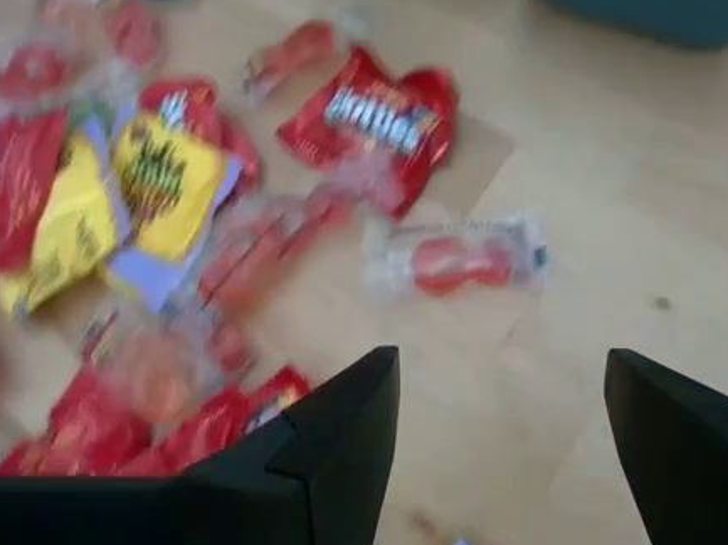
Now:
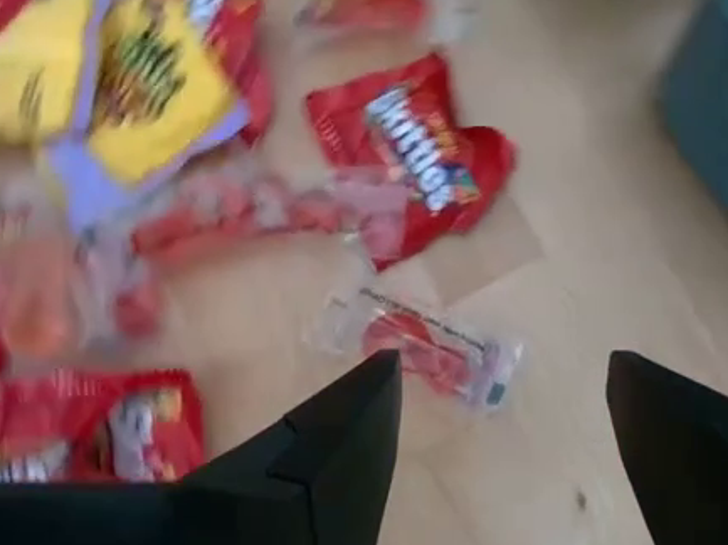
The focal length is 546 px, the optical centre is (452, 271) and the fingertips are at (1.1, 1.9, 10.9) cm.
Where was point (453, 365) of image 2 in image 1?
[494, 255]
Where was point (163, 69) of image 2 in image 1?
[166, 166]
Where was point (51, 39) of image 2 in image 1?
[80, 193]
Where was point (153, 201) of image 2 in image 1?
[202, 257]
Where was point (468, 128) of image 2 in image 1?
[404, 78]
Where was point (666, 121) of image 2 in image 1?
[555, 1]
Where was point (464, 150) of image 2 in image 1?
[411, 93]
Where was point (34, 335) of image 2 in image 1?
[161, 400]
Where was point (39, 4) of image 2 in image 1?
[62, 175]
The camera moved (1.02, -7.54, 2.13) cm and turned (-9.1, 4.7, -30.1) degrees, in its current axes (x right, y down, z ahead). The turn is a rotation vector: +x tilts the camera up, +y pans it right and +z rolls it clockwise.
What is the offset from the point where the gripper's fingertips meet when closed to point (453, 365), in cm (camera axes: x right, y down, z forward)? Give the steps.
In image 1: (494, 255)
Lens distortion: small
Without the rotation = (494, 255) rotated by (9.1, -4.7, 30.1) degrees = (476, 183)
Disparity in y = 183 - 365 = -182 px
Pixels from centre = 183 - 271 = -88 px
Depth = (focal length * move down - pixels from centre * move ahead) / disparity = (546 * (-7.54) - (-88) * 2.13) / (-182) = (-4116.84 - (-187.44)) / (-182) = -3929.4 / (-182) = 21.6 cm
Right of the camera = (x - centre x) * depth / focal length = (453 - 452) * 21.6 / 546 = 0.0 cm
Down from the camera = (y - centre y) * depth / focal length = (365 - 271) * 21.6 / 546 = 3.7 cm
From the fingertips = (right, down, depth) - fingertips = (0.0, 3.7, 21.6) - (1.1, 1.9, 10.9) = (-1.1, 1.8, 10.7) cm
Would the fingertips close on that exact spot? no
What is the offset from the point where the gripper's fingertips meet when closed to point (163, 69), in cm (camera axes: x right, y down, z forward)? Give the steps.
In image 1: (166, 166)
Lens distortion: small
Without the rotation = (166, 166) rotated by (9.1, -4.7, 30.1) degrees = (214, -90)
Disparity in y = -90 - 69 = -159 px
Pixels from centre = -90 - 271 = -361 px
Depth = (focal length * move down - pixels from centre * move ahead) / disparity = (546 * (-7.54) - (-361) * 2.13) / (-159) = (-4116.84 - (-768.93)) / (-159) = -3347.91 / (-159) = 21.1 cm
Right of the camera: about -11.3 cm
Down from the camera: about -7.9 cm
From the fingertips = (right, down, depth) - fingertips = (-11.3, -7.9, 21.1) - (1.1, 1.9, 10.9) = (-12.4, -9.8, 10.2) cm
Would the fingertips close on that exact spot? no
